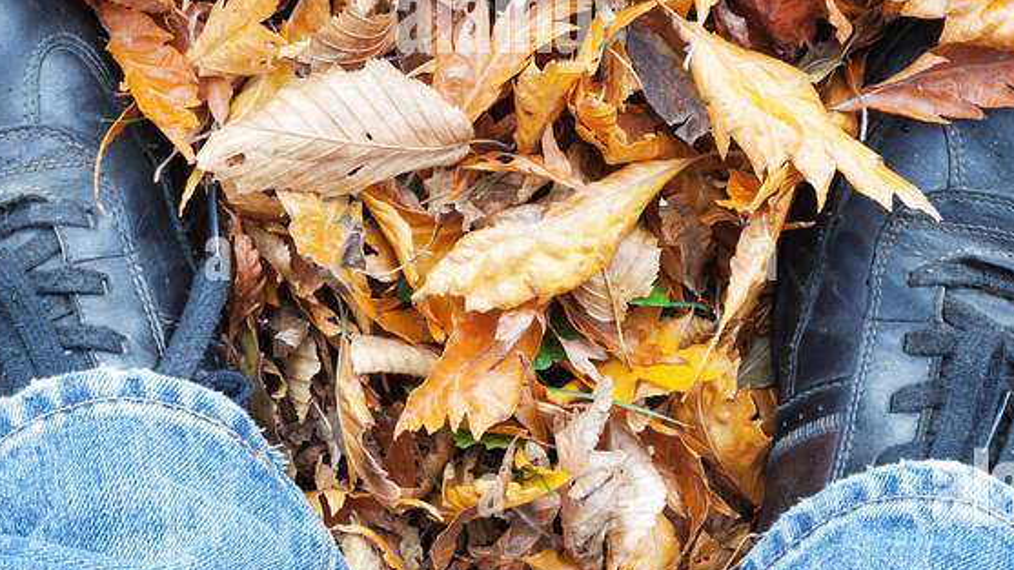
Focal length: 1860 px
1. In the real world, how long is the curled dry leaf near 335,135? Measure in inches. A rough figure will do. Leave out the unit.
3
